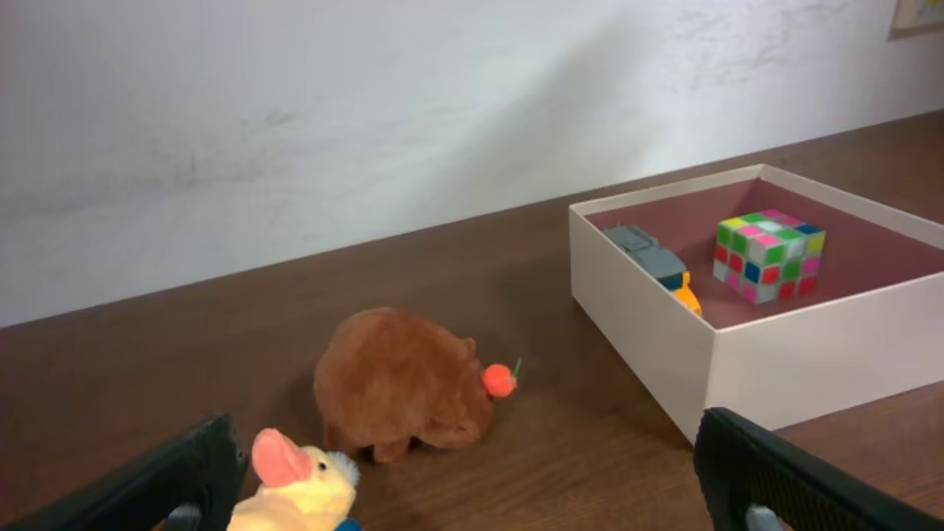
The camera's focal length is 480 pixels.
If someone said the yellow plush at pixel <303, 499> is farther from the camera than the cube at pixel <769, 244>, would they be right or wrong? Wrong
If this photo were mirrored left-to-right, would the cube at pixel <769, 244> then appear to the left of the yellow plush at pixel <303, 499>? Yes
To get farther from the cube at pixel <769, 244>, which way should the gripper slide sideways in the camera's view, left or right? Left
Sorting detections by x descending, would the yellow plush at pixel <303, 499> come before or after an object sitting exactly at the image centre? After
